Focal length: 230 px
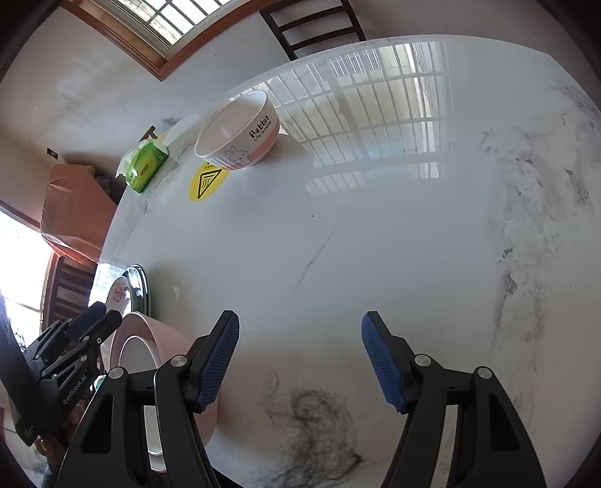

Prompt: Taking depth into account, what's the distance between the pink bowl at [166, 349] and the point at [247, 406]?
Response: 9.2 centimeters

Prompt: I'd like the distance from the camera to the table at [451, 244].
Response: 14.0 centimeters

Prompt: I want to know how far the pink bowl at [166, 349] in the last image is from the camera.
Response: 13.2 centimeters

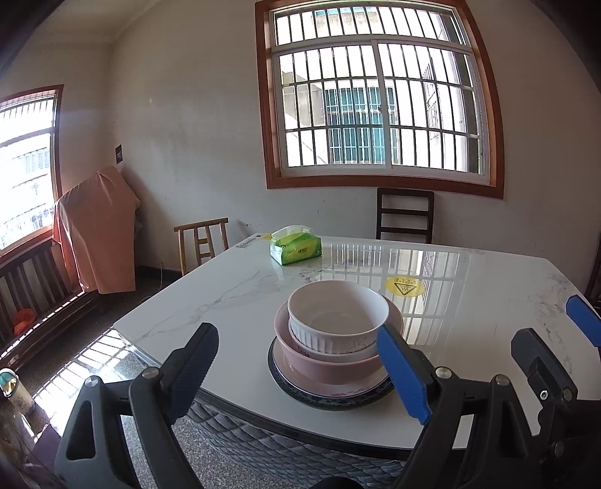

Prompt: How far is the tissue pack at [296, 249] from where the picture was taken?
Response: 64.0 centimeters

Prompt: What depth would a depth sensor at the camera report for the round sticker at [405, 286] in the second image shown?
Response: 48.3 centimeters

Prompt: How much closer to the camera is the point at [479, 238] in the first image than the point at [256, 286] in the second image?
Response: 41.5 centimeters

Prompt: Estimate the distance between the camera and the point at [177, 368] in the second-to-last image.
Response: 6.9 centimeters

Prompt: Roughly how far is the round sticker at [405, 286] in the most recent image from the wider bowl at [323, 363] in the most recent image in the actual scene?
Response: 36.2 centimeters

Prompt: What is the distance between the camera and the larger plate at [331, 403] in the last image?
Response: 21.2 centimeters

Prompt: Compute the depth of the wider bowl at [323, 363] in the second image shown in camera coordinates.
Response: 19.9 centimeters

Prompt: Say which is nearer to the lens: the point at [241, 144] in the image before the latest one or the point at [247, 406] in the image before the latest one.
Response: the point at [247, 406] in the image before the latest one

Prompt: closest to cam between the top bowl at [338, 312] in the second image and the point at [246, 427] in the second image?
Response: the top bowl at [338, 312] in the second image

